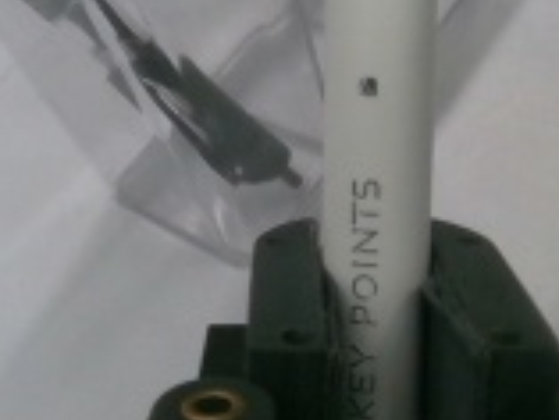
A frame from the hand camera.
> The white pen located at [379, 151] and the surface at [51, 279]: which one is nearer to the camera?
white pen located at [379, 151]
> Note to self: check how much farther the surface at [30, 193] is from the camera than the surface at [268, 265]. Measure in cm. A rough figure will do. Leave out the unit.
15
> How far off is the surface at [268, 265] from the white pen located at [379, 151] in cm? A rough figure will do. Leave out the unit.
2
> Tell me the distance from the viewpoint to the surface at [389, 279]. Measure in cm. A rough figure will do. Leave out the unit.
9
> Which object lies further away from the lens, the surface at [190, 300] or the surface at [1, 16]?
surface at [190, 300]
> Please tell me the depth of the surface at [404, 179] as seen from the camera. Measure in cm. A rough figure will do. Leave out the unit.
8
